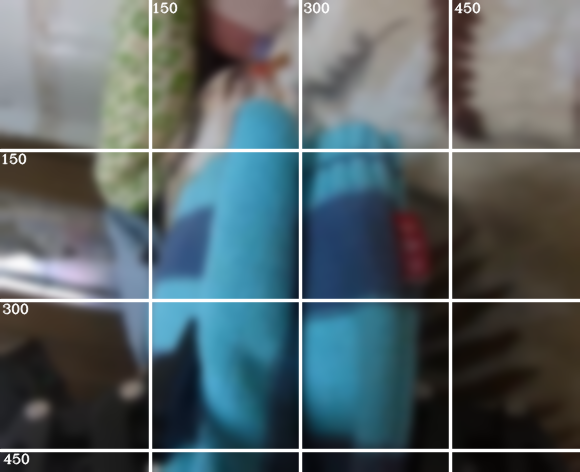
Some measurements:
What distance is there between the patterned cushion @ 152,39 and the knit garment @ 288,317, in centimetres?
45.5 centimetres

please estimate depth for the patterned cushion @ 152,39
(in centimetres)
37.8 centimetres

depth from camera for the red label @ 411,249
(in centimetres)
8.9 centimetres

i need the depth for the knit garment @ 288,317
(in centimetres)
8.8 centimetres

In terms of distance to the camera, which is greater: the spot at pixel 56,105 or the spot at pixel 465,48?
the spot at pixel 56,105

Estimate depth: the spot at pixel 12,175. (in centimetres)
95.4 centimetres

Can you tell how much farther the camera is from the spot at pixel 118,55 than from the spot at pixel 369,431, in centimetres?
34.8 centimetres

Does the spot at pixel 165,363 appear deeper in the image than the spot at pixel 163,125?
no

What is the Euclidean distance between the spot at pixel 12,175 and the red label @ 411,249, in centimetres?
143.1 centimetres

